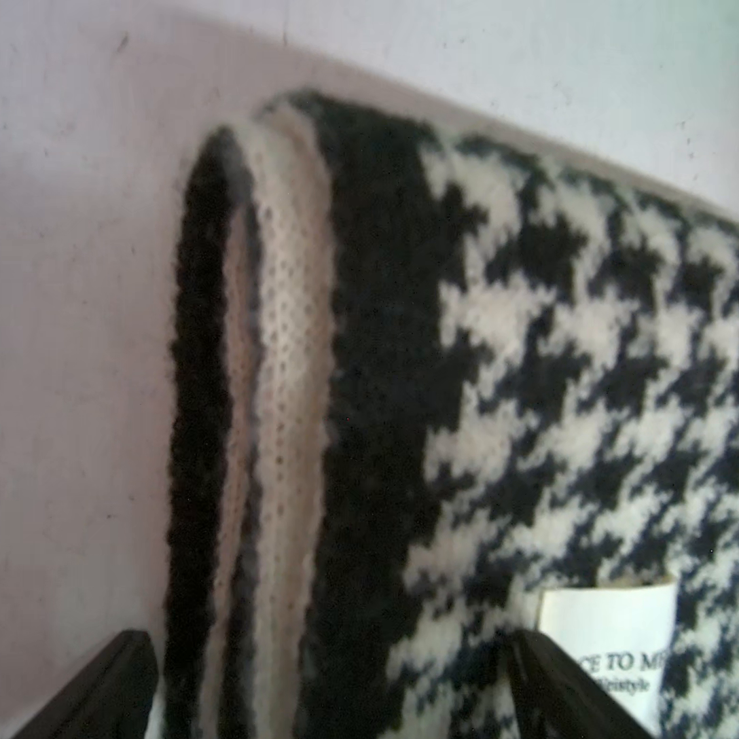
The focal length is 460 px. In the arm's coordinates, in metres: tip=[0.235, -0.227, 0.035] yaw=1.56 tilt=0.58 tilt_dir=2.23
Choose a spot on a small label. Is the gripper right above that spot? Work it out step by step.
Small label: pixel (610, 626)
Where the gripper would land: (328, 659)
Error right in the picture ≈ 0.061 m
Error up in the picture ≈ 0.002 m
Picture right, in the arm's axes = (cos(yaw), sin(yaw)) = (cos(1.56), sin(1.56)) = (0.011, 1.000)
Picture up, in the arm's axes = (-sin(yaw), cos(yaw)) = (-1.000, 0.011)
Move = error right · picture right + error up · picture up = 0.061 · (0.011, 1.000) + 0.002 · (-1.000, 0.011) = (-0.001, 0.061) m
New position = tip + move = (0.235, -0.227) + (-0.001, 0.061) = (0.234, -0.166) m
Length of the move = √((-0.001)² + 0.061²) = 0.061 m
Lined up (within 0.02 m)? 0.061 ≥ 0.02, so no
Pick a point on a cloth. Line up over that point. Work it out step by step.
Cloth: pixel (519, 380)
Where the gripper would land: (328, 659)
Error right in the picture ≈ 0.022 m
Error up in the picture ≈ 0.056 m
Picture right, in the arm's axes = (cos(yaw), sin(yaw)) = (cos(1.56), sin(1.56)) = (0.011, 1.000)
Picture up, in the arm's axes = (-sin(yaw), cos(yaw)) = (-1.000, 0.011)
Move = error right · picture right + error up · picture up = 0.022 · (0.011, 1.000) + 0.056 · (-1.000, 0.011) = (-0.056, 0.023) m
New position = tip + move = (0.235, -0.227) + (-0.056, 0.023) = (0.179, -0.204) m
Length of the move = √((-0.056)² + 0.023²) = 0.061 m
Lined up to begin with (within 0.02 m)? 0.061 ≥ 0.02, so no
